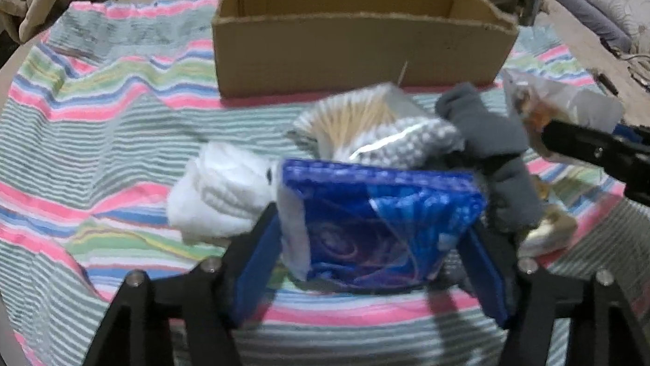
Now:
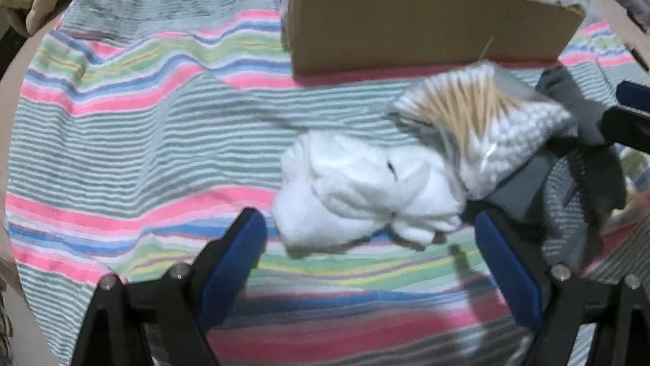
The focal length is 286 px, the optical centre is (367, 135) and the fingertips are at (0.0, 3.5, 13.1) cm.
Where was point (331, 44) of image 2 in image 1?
[247, 71]
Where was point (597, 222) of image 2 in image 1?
[514, 241]
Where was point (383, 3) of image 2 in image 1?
[295, 33]
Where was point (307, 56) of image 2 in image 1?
[230, 82]
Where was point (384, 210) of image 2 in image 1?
[256, 210]
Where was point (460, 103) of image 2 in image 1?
[344, 120]
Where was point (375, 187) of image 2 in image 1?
[244, 187]
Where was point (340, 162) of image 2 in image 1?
[224, 166]
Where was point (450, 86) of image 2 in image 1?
[340, 106]
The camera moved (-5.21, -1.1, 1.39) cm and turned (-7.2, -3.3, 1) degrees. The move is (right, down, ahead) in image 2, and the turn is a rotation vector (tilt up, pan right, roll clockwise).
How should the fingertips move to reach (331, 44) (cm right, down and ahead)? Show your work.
Same point in image 1: (247, 71)
Lens distortion: too large to triangulate
Depth: about 16.5 cm
Right of the camera: about -2.1 cm
Down from the camera: about -5.5 cm
From the fingertips = (right, down, depth) - fingertips = (-2.1, -5.5, 16.5) - (0.0, 3.5, 13.1) = (-2.1, -9.0, 3.4) cm
Would the fingertips close on that exact spot? no
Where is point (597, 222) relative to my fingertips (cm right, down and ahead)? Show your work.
Same point in image 1: (514, 241)
Lens distortion: too large to triangulate
Depth: about 13.2 cm
Right of the camera: about 14.7 cm
Down from the camera: about 5.5 cm
From the fingertips = (right, down, depth) - fingertips = (14.7, 5.5, 13.2) - (0.0, 3.5, 13.1) = (14.7, 2.0, 0.1) cm
Would the fingertips close on that exact spot? no
